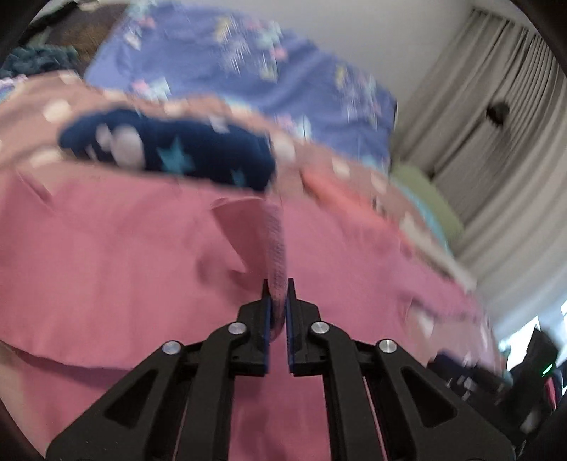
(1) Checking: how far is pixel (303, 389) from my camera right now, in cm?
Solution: 13.6 cm or so.
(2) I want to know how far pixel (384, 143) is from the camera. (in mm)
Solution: Depth: 1039 mm.
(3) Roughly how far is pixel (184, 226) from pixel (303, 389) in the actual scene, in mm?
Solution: Roughly 176 mm.
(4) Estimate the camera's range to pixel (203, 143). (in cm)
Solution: I'd estimate 26.0 cm.
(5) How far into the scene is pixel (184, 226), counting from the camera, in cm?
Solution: 19.2 cm.
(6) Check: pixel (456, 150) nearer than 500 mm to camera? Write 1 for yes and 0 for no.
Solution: 0
